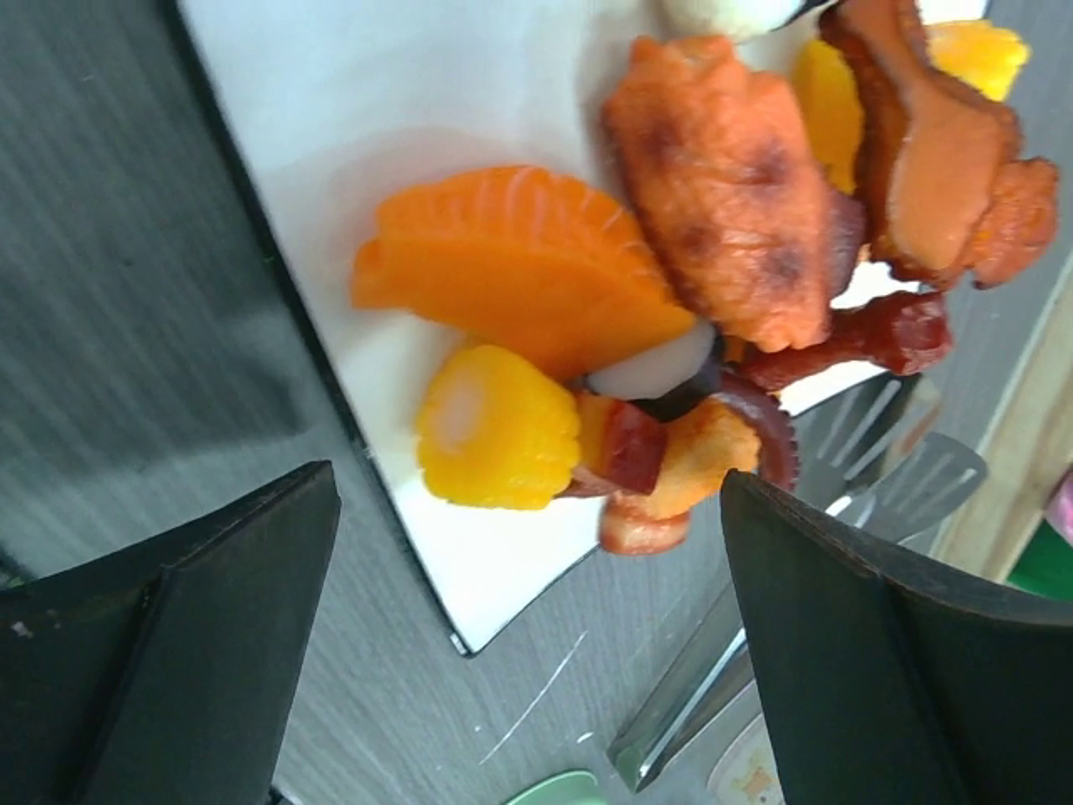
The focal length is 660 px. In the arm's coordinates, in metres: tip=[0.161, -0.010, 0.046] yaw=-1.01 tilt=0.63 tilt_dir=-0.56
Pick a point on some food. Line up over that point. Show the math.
Food: at (671, 252)
Going straight down, the gripper lands at: (527, 479)
Offset right in the picture ≈ 0.041 m
Offset up in the picture ≈ 0.044 m
Picture right, in the arm's axes = (cos(yaw), sin(yaw)) = (cos(-1.01), sin(-1.01)) = (0.532, -0.847)
Picture up, in the arm's axes = (-sin(yaw), cos(yaw)) = (0.847, 0.532)
Move = offset right · picture right + offset up · picture up = 0.041 · (0.532, -0.847) + 0.044 · (0.847, 0.532) = (0.059, -0.011) m
New position = tip + move = (0.161, -0.010) + (0.059, -0.011) = (0.220, -0.021) m
Length of the move = √(0.059² + (-0.011)²) = 0.060 m
Lined up already (within 0.02 m)? 0.060 ≥ 0.02, so no
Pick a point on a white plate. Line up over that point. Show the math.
White plate: at (319, 101)
Going straight down, the gripper lands at: (527, 479)
Offset right in the picture ≈ -0.024 m
Offset up in the picture ≈ 0.078 m
Picture right, in the arm's axes = (cos(yaw), sin(yaw)) = (cos(-1.01), sin(-1.01)) = (0.532, -0.847)
Picture up, in the arm's axes = (-sin(yaw), cos(yaw)) = (0.847, 0.532)
Move = offset right · picture right + offset up · picture up = -0.024 · (0.532, -0.847) + 0.078 · (0.847, 0.532) = (0.053, 0.062) m
New position = tip + move = (0.161, -0.010) + (0.053, 0.062) = (0.214, 0.052) m
Length of the move = √(0.053² + 0.062²) = 0.082 m
Lined up already (within 0.02 m)? 0.082 ≥ 0.02, so no
